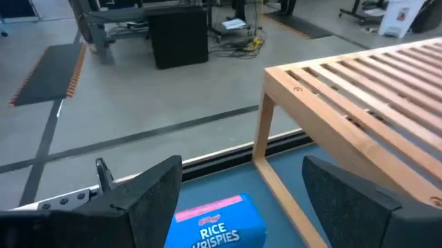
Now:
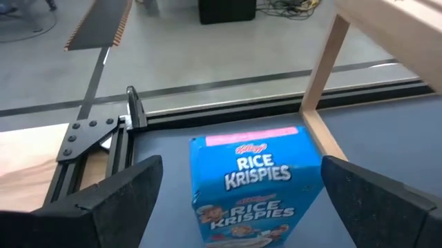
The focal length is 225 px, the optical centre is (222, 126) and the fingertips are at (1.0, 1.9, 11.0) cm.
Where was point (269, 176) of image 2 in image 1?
[224, 240]
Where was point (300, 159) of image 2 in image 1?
[245, 222]
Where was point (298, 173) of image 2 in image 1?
[244, 234]
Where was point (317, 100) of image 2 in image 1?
[264, 150]
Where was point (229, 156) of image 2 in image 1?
[194, 228]
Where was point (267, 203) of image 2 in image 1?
out of view
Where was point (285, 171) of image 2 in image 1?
[235, 234]
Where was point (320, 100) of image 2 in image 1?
[267, 149]
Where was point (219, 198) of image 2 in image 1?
out of view
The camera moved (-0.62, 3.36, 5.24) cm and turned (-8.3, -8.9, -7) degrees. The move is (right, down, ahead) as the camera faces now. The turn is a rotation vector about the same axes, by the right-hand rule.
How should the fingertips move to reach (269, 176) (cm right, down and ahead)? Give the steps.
Same point in image 1: (224, 240)
Lens distortion: small
Corrected for the turn = (224, 240) rotated by (8.3, 8.9, 7) degrees = (247, 204)
Shift in y = 204 - 176 = 28 px
Pixels from centre = 204 - 126 = 78 px
Depth = (focal length * move down - pixels from centre * move ahead) / shift = (225 * 3.36 - 78 * 5.24) / 28 = (756 - 408.72) / 28 = 347.28 / 28 = 12.4 cm
Right of the camera = (x - centre x) * depth / focal length = (269 - 222) * 12.4 / 225 = 2.6 cm
Down from the camera = (y - centre y) * depth / focal length = (176 - 126) * 12.4 / 225 = 2.8 cm
Offset = (right, down, depth) - fingertips = (2.6, 2.8, 12.4) - (1.0, 1.9, 11.0) = (1.6, 0.9, 1.4) cm
If I closed now, would that point be between the fingertips? maybe
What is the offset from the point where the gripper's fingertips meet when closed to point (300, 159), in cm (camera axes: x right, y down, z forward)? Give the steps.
Same point in image 1: (245, 222)
Lens distortion: small
Corrected for the turn = (245, 222) rotated by (8.3, 8.9, 7) degrees = (269, 191)
Shift in y = 191 - 159 = 32 px
Pixels from centre = 191 - 126 = 65 px
Depth = (focal length * move down - pixels from centre * move ahead) / shift = (225 * 3.36 - 65 * 5.24) / 32 = (756 - 340.6) / 32 = 415.4 / 32 = 13.0 cm
Right of the camera = (x - centre x) * depth / focal length = (300 - 222) * 13.0 / 225 = 4.5 cm
Down from the camera = (y - centre y) * depth / focal length = (159 - 126) * 13.0 / 225 = 1.9 cm
Offset = (right, down, depth) - fingertips = (4.5, 1.9, 13.0) - (1.0, 1.9, 11.0) = (3.5, 0.0, 2.0) cm
If I closed now, would that point be between the fingertips? no
